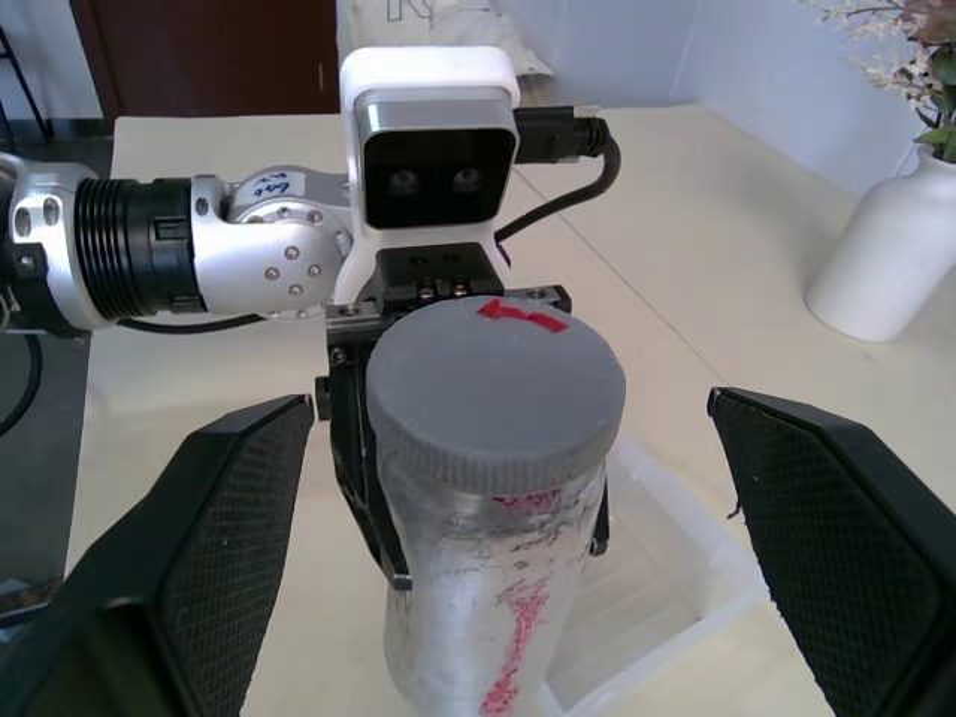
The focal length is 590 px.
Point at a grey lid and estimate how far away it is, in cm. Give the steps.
Location: (489, 407)
Edge pixels: (368, 389), (623, 404)
Apparent size = sqrt((623 - 368)^2 + (404 - 389)^2) = 255 px
True size ≈ 4.2 cm
Distance from the camera = focal length * true size / apparent size = 590 * 4.2 / 255 = 9.7 cm
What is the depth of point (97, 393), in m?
0.333
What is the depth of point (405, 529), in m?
0.106
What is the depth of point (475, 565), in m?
0.104
